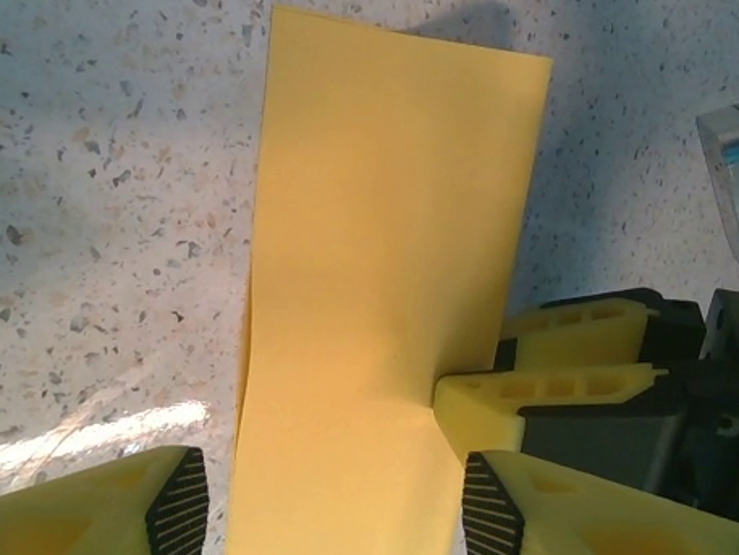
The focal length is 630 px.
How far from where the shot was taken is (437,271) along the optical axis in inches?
7.35

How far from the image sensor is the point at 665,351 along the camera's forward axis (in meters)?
0.199

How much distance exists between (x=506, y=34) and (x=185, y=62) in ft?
0.351

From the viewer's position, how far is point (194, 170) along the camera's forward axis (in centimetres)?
12.9

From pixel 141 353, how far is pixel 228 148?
4.8 cm

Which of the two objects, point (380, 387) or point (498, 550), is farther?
point (380, 387)

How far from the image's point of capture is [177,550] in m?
0.083

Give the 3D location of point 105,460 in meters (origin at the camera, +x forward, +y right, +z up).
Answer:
(0.134, -0.057, -0.040)

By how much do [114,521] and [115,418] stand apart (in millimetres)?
72

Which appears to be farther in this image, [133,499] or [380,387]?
[380,387]

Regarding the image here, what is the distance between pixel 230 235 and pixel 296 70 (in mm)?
40

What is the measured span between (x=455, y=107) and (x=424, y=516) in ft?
0.460

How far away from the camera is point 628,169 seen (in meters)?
0.269

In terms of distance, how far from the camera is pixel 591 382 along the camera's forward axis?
172 mm

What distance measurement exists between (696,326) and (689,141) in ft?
0.484

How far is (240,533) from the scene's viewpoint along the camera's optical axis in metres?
0.170

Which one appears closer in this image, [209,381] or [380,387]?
[209,381]

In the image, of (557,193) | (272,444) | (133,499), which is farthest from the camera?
(557,193)

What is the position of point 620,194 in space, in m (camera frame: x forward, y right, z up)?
(0.270, 0.105, 0.035)

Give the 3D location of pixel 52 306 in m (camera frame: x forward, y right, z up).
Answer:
(0.117, -0.061, -0.006)

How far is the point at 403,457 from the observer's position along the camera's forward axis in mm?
207

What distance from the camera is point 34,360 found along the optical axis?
11.7 centimetres

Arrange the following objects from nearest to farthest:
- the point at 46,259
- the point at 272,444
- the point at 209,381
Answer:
the point at 46,259, the point at 209,381, the point at 272,444
